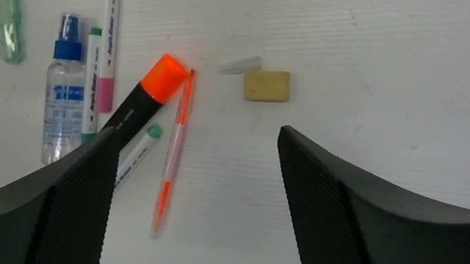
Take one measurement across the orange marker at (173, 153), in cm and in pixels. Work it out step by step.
True size ≈ 14.0 cm
Edge pixels: (156, 233), (192, 70)
Apparent size = √((192 − 156)² + (233 − 70)²) = 167 px
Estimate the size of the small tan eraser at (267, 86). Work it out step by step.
True size ≈ 3.3 cm
Edge pixels: (243, 85), (288, 87)
Apparent size = √((288 − 243)² + (87 − 85)²) = 45 px
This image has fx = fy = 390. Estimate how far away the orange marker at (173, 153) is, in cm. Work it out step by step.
Distance = focal length × true size / apparent size = 390 × 14.0 / 167 = 32.7 cm
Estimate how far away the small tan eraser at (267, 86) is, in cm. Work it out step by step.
Distance = focal length × true size / apparent size = 390 × 3.3 / 45 = 28.6 cm
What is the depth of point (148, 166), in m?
0.324
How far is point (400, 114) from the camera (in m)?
0.266
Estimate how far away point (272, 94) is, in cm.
28.1
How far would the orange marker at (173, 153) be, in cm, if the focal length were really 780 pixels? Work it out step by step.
Distance = focal length × true size / apparent size = 780 × 14.0 / 167 = 65.4 cm
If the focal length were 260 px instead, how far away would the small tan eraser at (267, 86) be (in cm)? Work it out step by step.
Distance = focal length × true size / apparent size = 260 × 3.3 / 45 = 19.1 cm
